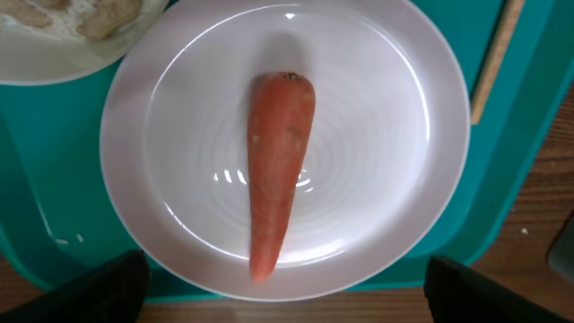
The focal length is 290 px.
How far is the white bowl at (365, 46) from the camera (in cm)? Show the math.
True span ~ 18.6 cm
Edge pixels: (100, 150), (466, 150)
Apparent span = 466 - 100 = 366 px
Depth = focal length * true span / apparent span = 290 * 18.6 / 366 = 14.7 cm
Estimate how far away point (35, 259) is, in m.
0.17
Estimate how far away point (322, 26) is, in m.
0.13
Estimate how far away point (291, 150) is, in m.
0.14
